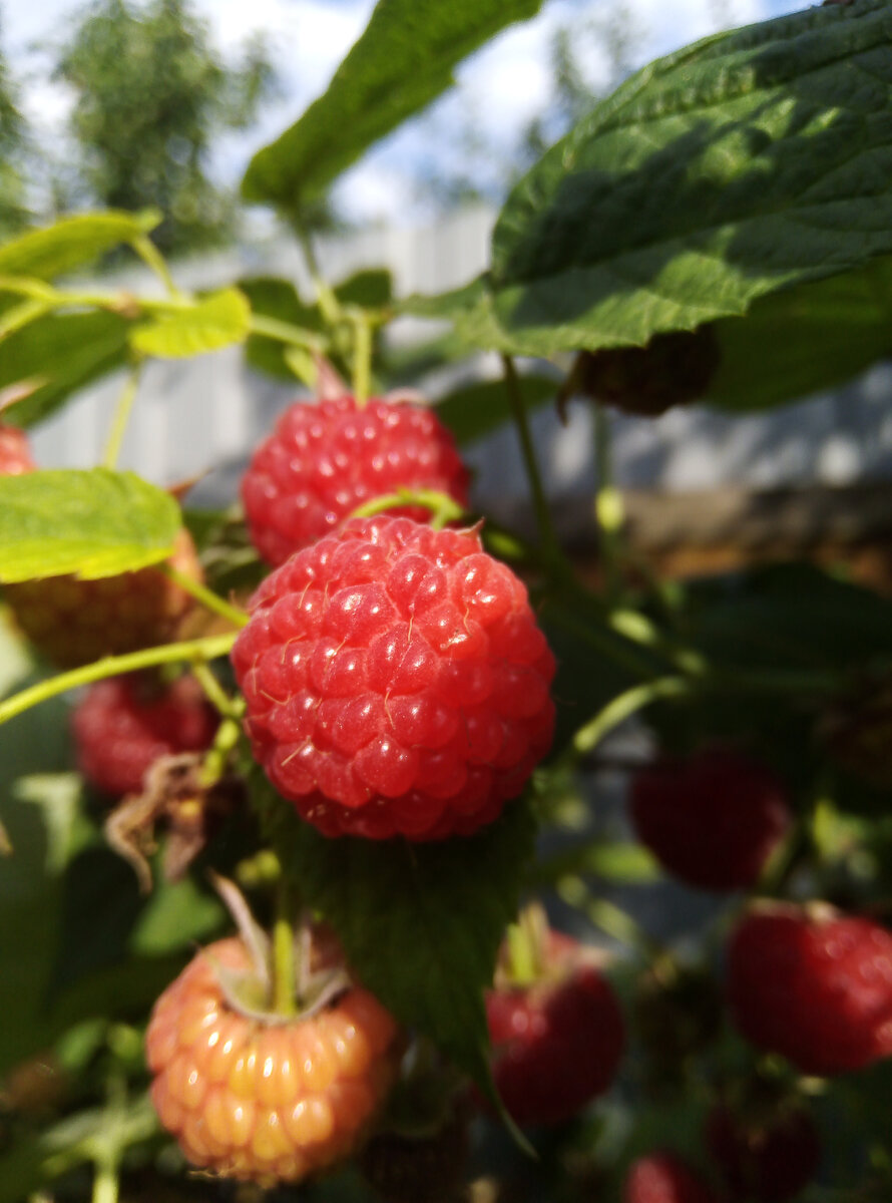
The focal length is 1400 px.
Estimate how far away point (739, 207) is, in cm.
8.4
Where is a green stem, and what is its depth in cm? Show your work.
Position in the image: (530, 463)
Edge pixels: (504, 355), (554, 564)
Apparent size = sqrt((554 - 504)**2 + (564 - 355)**2) = 215 px
Actual size ~ 1.6 cm
Distance from the camera = focal length * actual size / apparent size = 1400 * 1.6 / 215 = 10.4 cm
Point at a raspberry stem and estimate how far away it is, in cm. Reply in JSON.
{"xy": [204, 595], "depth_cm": 9.2}
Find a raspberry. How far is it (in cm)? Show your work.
Position in the image: (396, 682)
Edge pixels: (319, 542), (475, 829)
Apparent size = sqrt((475 - 319)**2 + (829 - 542)**2) = 327 px
Actual size ~ 1.9 cm
Distance from the camera = focal length * actual size / apparent size = 1400 * 1.9 / 327 = 8.1 cm
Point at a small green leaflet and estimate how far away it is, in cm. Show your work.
Position in the image: (423, 920)
Edge pixels: (284, 802), (490, 1091)
Apparent size = sqrt((490 - 284)**2 + (1091 - 802)**2) = 355 px
Actual size ~ 2.1 cm
Distance from the camera = focal length * actual size / apparent size = 1400 * 2.1 / 355 = 8.3 cm
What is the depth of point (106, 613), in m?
0.099
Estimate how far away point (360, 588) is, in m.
0.081
